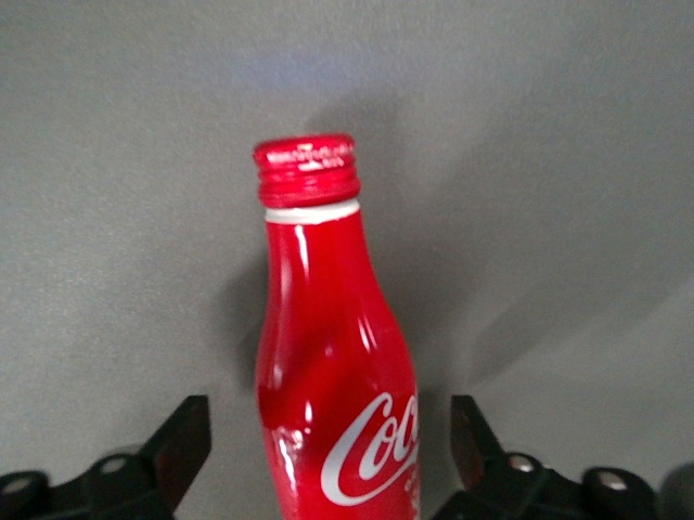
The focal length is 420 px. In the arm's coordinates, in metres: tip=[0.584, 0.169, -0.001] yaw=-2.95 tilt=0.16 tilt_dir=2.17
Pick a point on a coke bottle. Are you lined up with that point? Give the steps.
Coke bottle: pixel (336, 387)
Spot straight below the gripper: (325, 404)
Gap right in the image ~ 0.004 m
Gap up in the image ~ 0.027 m
Image right, in the arm's axes = (cos(yaw), sin(yaw)) = (cos(-2.95), sin(-2.95)) = (-0.982, -0.190)
Image up, in the arm's axes = (-sin(yaw), cos(yaw)) = (0.190, -0.982)
Move = gap right * image right + gap up * image up = 0.004 * (-0.982, -0.190) + 0.027 * (0.190, -0.982) = (0.001, -0.027) m
New position = tip + move = (0.584, 0.169) + (0.001, -0.027) = (0.585, 0.142) m
Length of the move = sqrt(0.001**2 + (-0.027)**2) = 0.027 m
Lined up (within 0.02 m)? 0.027 >= 0.02, so no
